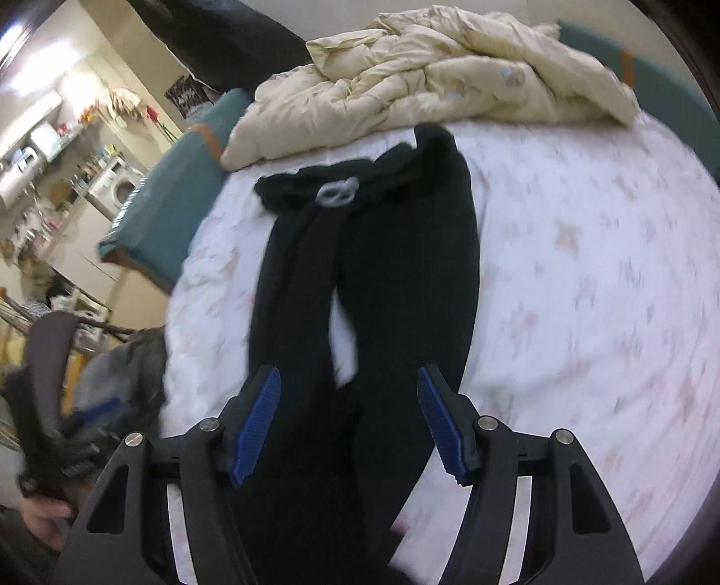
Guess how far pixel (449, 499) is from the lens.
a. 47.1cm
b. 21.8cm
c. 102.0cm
b

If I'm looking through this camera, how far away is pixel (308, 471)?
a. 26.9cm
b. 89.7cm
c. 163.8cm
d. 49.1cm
a

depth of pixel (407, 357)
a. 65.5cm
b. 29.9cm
b

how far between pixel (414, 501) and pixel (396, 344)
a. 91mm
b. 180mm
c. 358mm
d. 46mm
b

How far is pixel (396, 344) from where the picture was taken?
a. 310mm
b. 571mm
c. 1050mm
a

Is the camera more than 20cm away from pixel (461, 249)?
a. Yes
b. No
a

